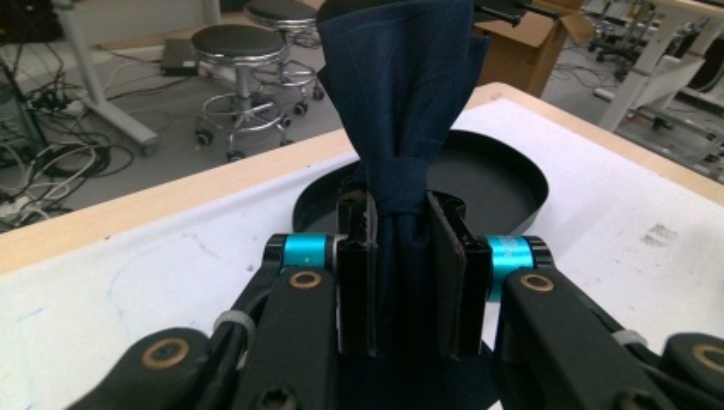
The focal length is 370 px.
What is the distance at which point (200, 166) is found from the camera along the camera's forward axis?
1365 mm

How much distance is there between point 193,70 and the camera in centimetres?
189.7

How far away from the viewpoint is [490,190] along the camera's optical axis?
422 mm

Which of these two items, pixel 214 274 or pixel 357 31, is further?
pixel 214 274

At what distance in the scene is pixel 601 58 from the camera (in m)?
3.199

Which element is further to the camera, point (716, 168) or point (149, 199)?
point (716, 168)

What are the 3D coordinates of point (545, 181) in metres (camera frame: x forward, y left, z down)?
(0.400, -0.198, -0.025)

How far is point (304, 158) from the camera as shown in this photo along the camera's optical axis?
0.450 metres

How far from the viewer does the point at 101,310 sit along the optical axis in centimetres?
25.6

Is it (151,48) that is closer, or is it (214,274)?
(214,274)

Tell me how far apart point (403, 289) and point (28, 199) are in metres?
1.480

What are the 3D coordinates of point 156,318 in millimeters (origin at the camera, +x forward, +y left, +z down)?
(257, 144, 79)

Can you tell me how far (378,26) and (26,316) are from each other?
0.989 ft

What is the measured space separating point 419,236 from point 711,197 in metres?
0.615

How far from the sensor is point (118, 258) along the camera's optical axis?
28.9cm

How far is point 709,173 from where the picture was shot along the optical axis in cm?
165.7

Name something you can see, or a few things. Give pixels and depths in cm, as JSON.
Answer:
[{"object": "dark navy blue fabric cloth", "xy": [402, 103], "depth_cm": 9.2}]

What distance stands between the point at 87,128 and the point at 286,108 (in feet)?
2.625
